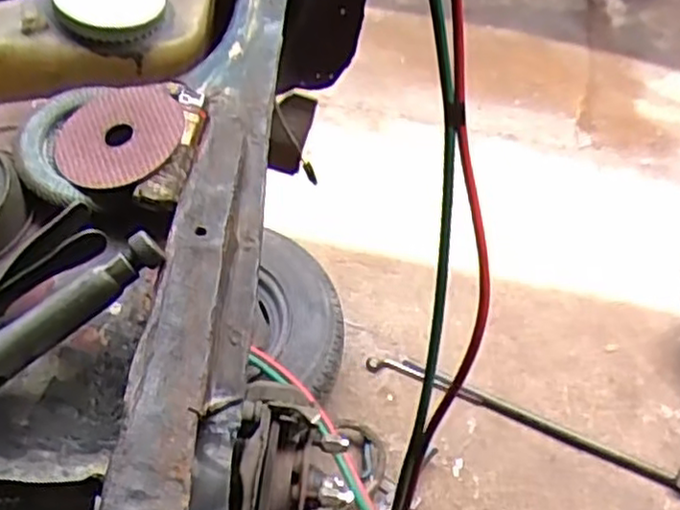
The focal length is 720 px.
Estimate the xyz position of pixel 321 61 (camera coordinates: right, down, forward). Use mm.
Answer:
(-22, -229, 858)

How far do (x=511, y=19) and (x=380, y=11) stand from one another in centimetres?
64.2

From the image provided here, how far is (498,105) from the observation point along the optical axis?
206.7cm

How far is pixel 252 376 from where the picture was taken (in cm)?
129.1

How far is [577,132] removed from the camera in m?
2.169

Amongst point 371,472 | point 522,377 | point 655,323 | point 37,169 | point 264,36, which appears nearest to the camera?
point 37,169

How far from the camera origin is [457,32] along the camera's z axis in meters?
0.743

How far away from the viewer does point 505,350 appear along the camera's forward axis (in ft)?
5.240

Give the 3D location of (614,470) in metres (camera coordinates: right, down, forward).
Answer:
(0.541, 0.425, 1.426)

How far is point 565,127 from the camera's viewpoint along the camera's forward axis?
7.068ft

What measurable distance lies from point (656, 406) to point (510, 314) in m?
0.360

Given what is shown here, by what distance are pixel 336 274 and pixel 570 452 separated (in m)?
0.621

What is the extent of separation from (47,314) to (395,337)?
1270mm

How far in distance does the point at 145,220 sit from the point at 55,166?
0.055 meters

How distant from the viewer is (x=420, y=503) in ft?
4.380

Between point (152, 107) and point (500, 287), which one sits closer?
point (152, 107)

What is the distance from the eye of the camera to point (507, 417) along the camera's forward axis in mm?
1475

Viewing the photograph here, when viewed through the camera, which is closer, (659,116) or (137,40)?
(137,40)

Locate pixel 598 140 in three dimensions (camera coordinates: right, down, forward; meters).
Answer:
(0.780, -0.345, 2.175)

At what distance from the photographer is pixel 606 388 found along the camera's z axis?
155.4cm

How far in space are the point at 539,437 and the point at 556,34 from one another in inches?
62.42

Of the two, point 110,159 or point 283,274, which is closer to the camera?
point 110,159

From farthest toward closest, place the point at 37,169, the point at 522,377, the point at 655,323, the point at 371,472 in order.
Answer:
the point at 655,323
the point at 522,377
the point at 371,472
the point at 37,169
